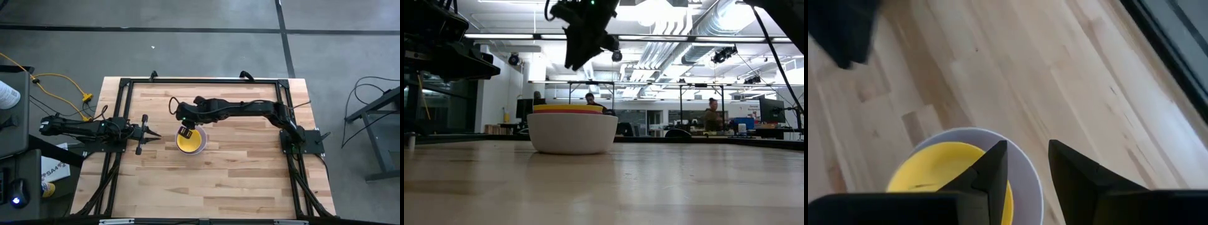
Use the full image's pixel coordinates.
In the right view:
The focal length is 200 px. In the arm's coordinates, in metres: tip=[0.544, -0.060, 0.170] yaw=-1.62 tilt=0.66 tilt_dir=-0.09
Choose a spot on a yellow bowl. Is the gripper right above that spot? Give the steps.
Yellow bowl: pixel (935, 168)
Where the gripper would land: (1017, 162)
Error right in the picture ~ -0.088 m
Error up in the picture ~ -0.007 m
Picture right, in the arm's axes = (cos(yaw), sin(yaw)) = (cos(-1.62), sin(-1.62)) = (-0.049, -0.999)
Picture up, in the arm's axes = (-sin(yaw), cos(yaw)) = (0.999, -0.049)
Move = error right * picture right + error up * picture up = -0.088 * (-0.049, -0.999) + (-0.007) * (0.999, -0.049) = (-0.003, 0.088) m
New position = tip + move = (0.544, -0.060) + (-0.003, 0.088) = (0.541, 0.028) m
Distance to move = sqrt((-0.003)**2 + 0.088**2) = 0.088 m
Lined up (within 0.02 m)? 0.088 >= 0.02, so no
